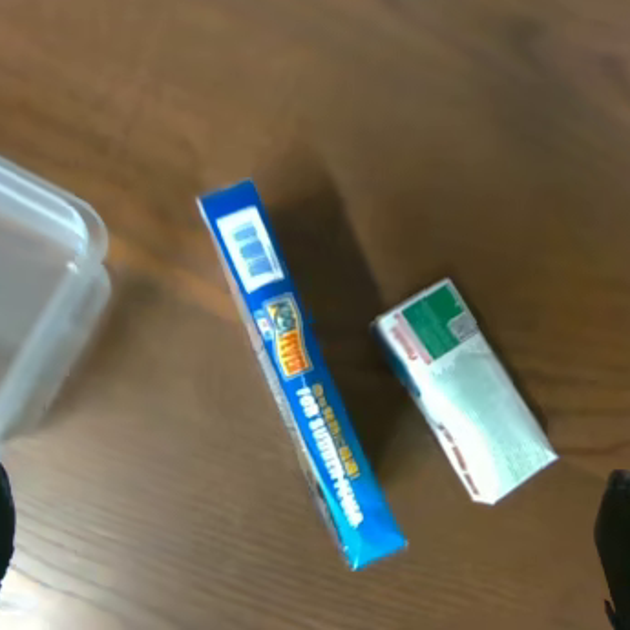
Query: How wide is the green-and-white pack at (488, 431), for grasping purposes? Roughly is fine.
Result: 51 mm
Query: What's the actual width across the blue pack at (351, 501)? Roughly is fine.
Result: 25 mm
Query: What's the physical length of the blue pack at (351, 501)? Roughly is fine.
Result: 167 mm
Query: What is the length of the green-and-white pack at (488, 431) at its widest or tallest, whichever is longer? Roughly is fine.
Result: 119 mm
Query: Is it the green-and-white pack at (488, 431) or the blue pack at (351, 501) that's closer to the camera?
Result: the blue pack
